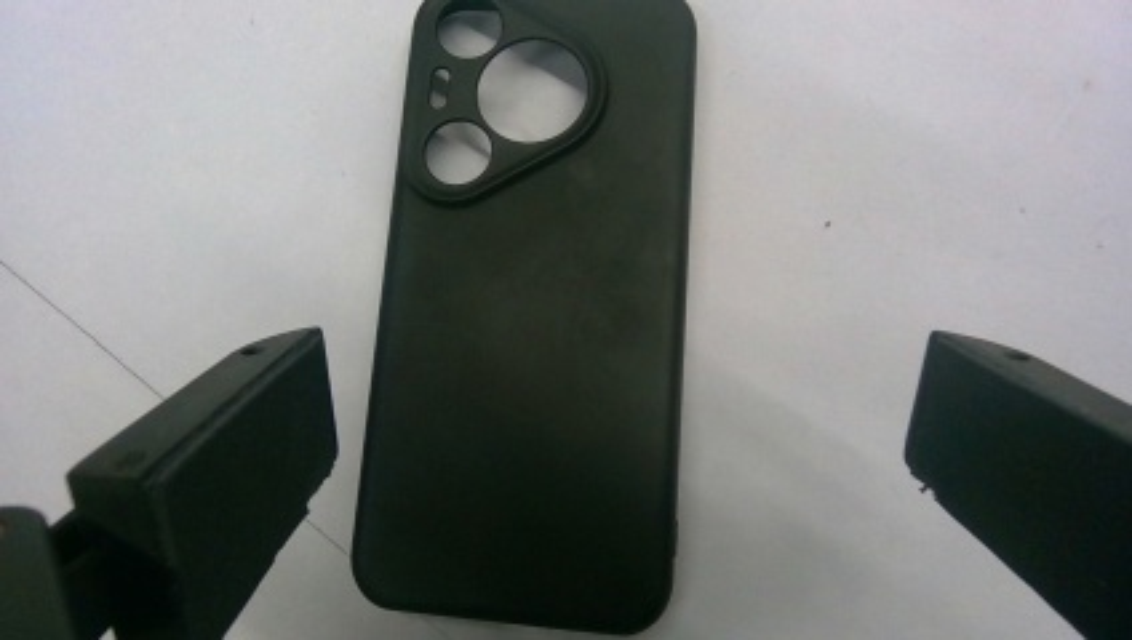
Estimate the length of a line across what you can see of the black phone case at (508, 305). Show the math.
Actual size ≈ 7.8 cm
Opposite edges: (383, 296), (681, 319)
Size in the image = √((681 - 383)² + (319 - 296)²) = 299 px
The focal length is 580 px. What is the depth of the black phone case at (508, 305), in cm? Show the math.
Distance from the camera = focal length × actual size / size in the image = 580 × 7.8 / 299 = 15.1 cm
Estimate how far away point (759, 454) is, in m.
0.144
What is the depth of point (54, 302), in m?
0.167
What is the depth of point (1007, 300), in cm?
14.5
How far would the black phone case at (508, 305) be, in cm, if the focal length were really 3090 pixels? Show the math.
Distance from the camera = focal length × actual size / size in the image = 3090 × 7.8 / 299 = 80.6 cm
